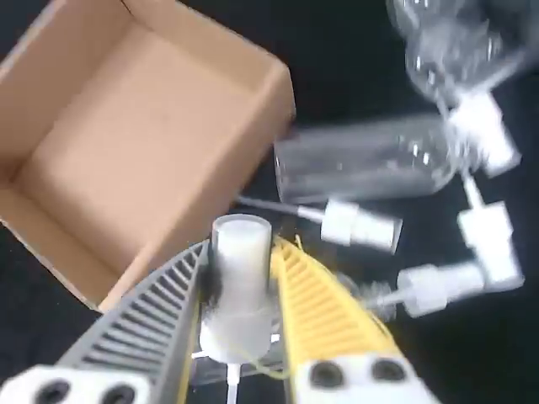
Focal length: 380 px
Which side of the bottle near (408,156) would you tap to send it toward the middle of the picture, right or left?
right
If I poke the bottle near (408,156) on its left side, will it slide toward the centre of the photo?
no
